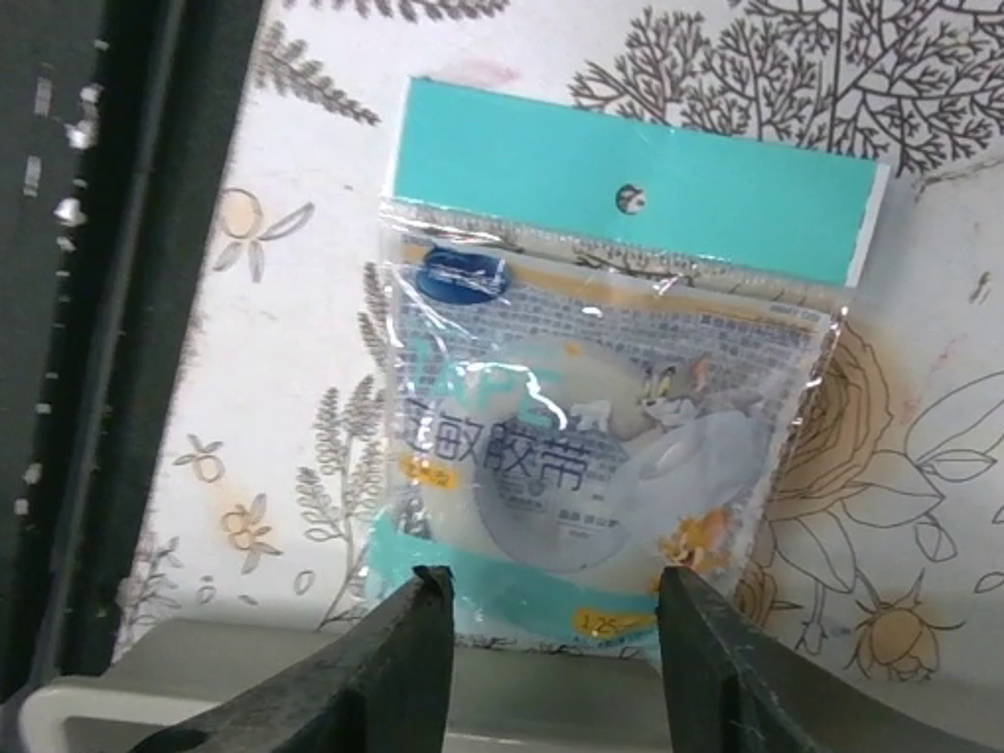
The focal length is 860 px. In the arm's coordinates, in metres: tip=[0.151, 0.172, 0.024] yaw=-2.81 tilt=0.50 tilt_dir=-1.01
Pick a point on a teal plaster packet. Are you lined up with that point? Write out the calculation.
Teal plaster packet: pixel (612, 444)
Going straight down, the gripper lands at: (557, 572)
Offset right in the image ≈ 0.009 m
Offset up in the image ≈ 0.022 m
Image right, in the arm's axes = (cos(yaw), sin(yaw)) = (cos(-2.81), sin(-2.81)) = (-0.946, -0.326)
Image up, in the arm's axes = (-sin(yaw), cos(yaw)) = (0.326, -0.946)
Move = offset right × image right + offset up × image up = 0.009 × (-0.946, -0.326) + 0.022 × (0.326, -0.946) = (-0.001, -0.024) m
Goal = tip + move = (0.151, 0.172) + (-0.001, -0.024) = (0.150, 0.148) m
Length of the move = √((-0.001)² + (-0.024)²) = 0.024 m
Lined up (within 0.02 m)? 0.024 ≥ 0.02, so no
